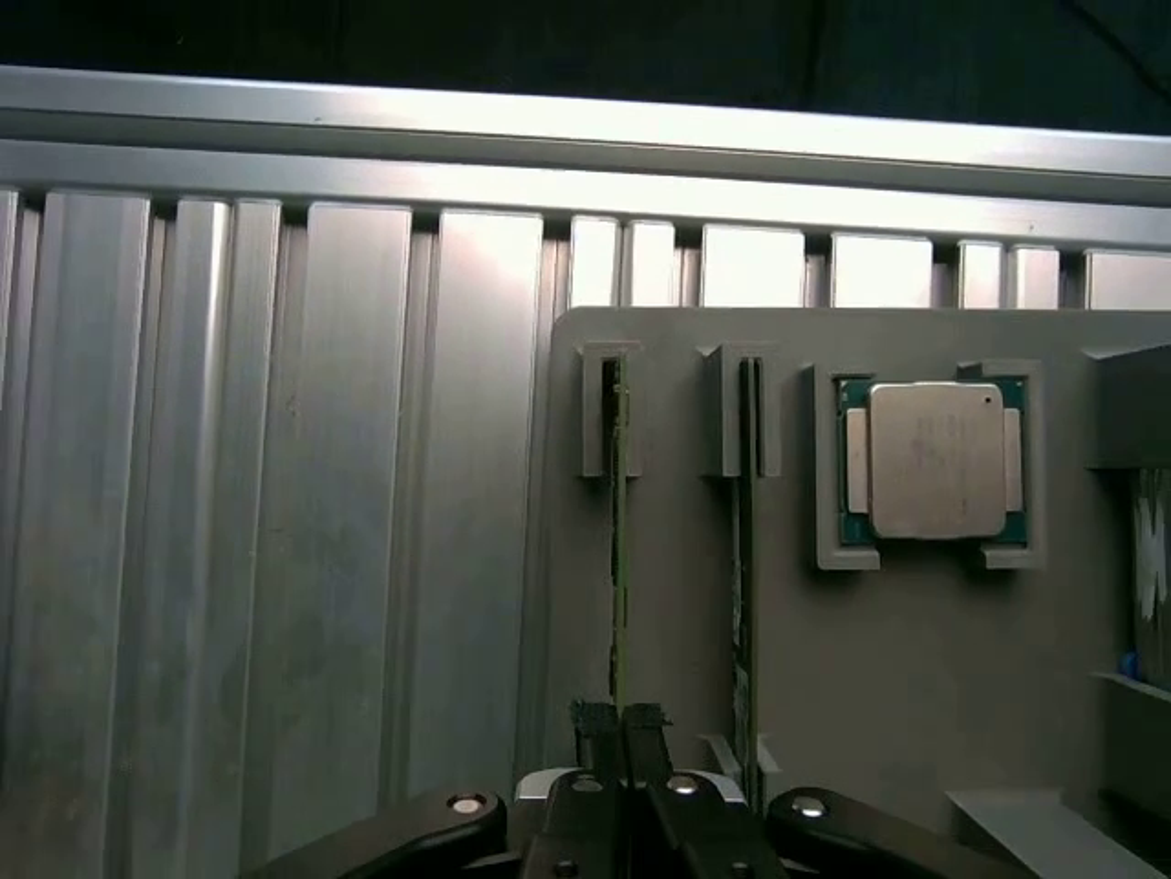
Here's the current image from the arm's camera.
Estimate the camera's range to the square silver processor. -> About 19.6 cm.
How wide should I open the fingers to get around the square silver processor? -> About 3.7 cm across.
